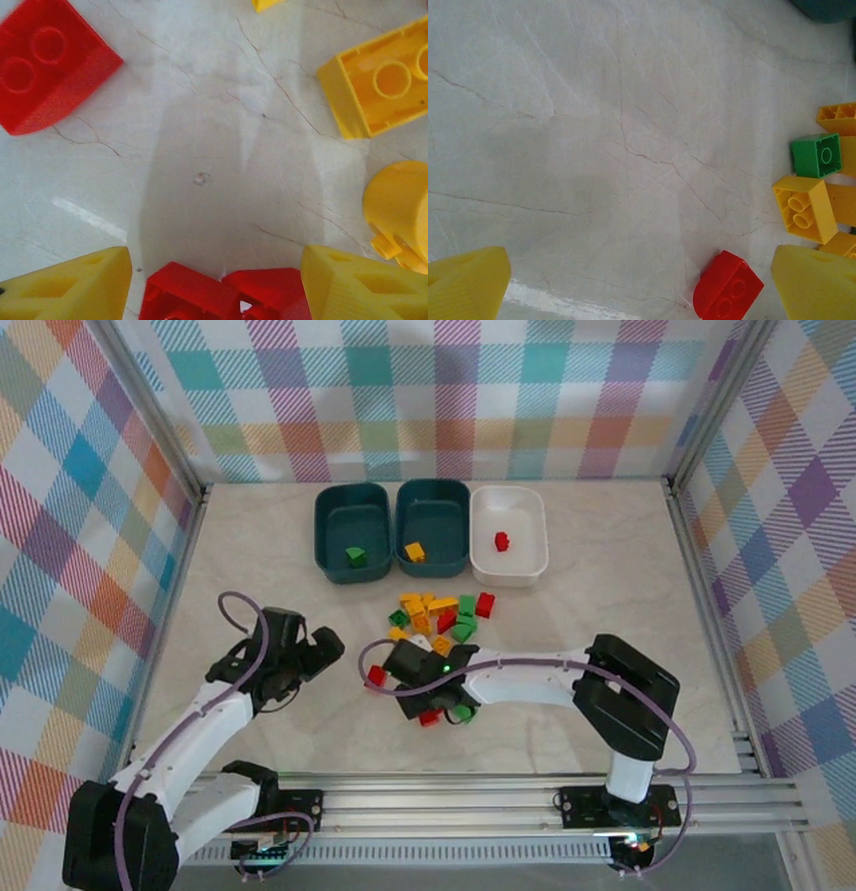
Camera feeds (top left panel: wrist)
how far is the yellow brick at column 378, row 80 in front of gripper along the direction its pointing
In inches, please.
Something like 1.1 inches.
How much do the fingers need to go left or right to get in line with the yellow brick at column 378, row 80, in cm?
Maybe 5.8 centimetres to the right.
